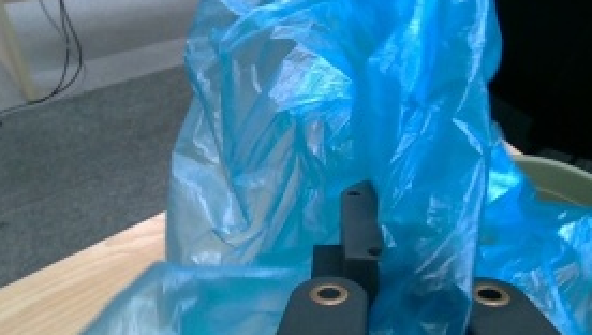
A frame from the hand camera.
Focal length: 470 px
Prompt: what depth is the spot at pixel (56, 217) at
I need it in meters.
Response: Roughly 1.33 metres.

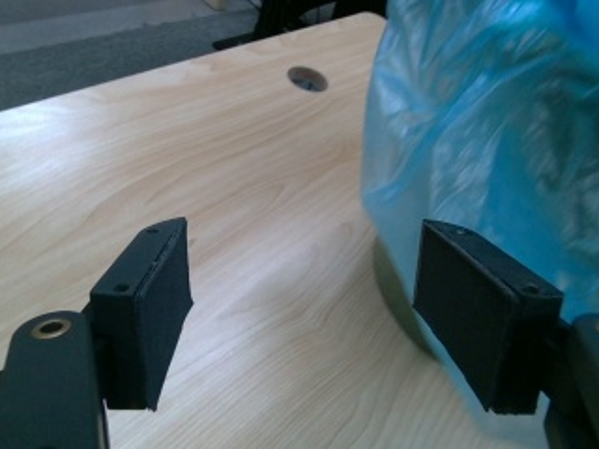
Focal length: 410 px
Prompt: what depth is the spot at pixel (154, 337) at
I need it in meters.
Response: Roughly 0.07 metres.

